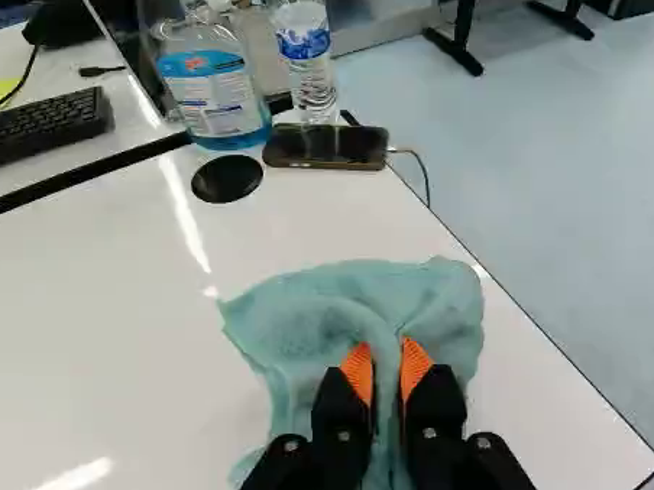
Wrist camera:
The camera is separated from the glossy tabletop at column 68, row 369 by 1.1ft.
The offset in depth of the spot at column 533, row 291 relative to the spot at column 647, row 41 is -3.3ft.
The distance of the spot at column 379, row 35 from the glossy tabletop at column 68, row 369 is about 8.4ft.
